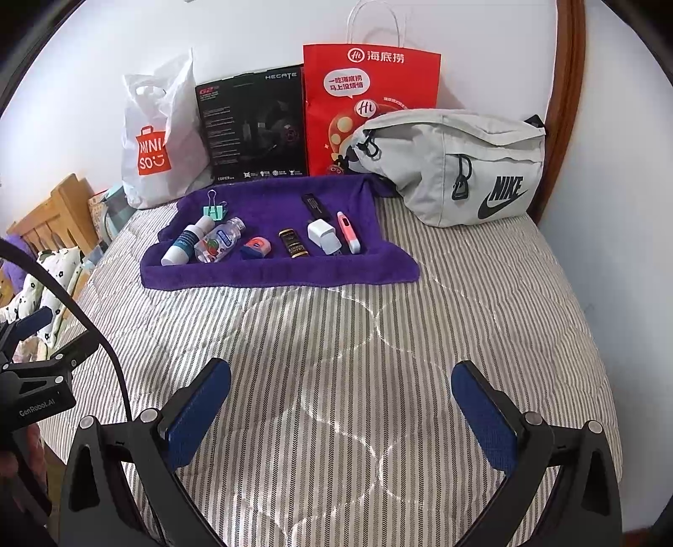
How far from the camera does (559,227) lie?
1.480 feet

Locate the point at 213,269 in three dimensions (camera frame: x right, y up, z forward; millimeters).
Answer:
(-157, 22, 290)

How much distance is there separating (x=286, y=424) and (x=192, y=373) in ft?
0.39

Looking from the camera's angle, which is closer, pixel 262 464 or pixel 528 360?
pixel 262 464

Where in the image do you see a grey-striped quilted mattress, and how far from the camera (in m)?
(358,358), 0.252 m

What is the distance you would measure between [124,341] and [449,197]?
503 mm

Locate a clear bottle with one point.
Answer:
(219, 242)

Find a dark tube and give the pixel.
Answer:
[295,243]

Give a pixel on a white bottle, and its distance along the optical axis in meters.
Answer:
[185, 244], 0.319 meters

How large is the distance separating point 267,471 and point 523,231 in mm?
534

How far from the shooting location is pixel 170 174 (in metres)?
0.40

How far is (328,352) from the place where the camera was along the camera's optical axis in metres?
0.26

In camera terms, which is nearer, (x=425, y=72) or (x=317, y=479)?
(x=317, y=479)

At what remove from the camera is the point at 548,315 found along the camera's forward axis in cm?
27.7

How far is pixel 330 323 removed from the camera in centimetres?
28.0

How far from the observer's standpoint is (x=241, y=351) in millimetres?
256

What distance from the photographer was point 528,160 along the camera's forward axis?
336 mm

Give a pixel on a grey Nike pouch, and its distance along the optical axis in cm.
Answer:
(459, 164), 30.5 cm

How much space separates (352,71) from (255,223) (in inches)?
11.73

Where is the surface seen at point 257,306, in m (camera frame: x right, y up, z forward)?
(-0.100, -0.023, 0.294)

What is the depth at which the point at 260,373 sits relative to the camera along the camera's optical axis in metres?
0.24

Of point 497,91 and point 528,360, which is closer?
point 528,360

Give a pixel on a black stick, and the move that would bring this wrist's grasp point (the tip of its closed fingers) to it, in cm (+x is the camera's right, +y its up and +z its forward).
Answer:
(314, 205), offset (-4.4, 16.7, 26.9)
